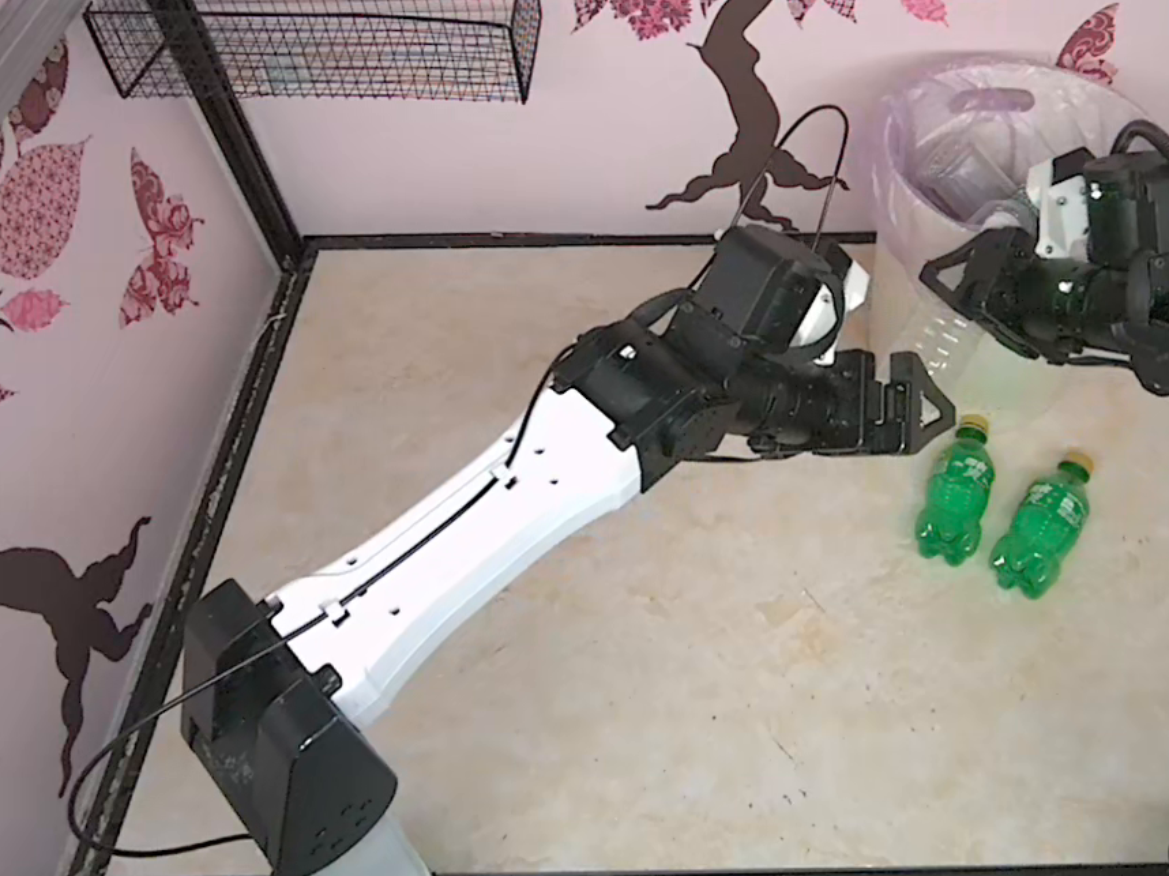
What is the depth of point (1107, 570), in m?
0.953
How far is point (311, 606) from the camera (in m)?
0.441
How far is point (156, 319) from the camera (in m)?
0.992
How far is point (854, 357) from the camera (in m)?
0.637
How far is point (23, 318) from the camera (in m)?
0.809
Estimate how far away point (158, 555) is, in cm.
98.0
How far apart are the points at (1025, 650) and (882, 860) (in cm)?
23.0
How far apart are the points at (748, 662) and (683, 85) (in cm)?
62.9
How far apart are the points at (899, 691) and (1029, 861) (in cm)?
16.2
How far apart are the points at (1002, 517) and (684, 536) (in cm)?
31.6
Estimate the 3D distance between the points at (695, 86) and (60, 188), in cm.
62.3
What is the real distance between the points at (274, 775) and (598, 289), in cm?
81.2
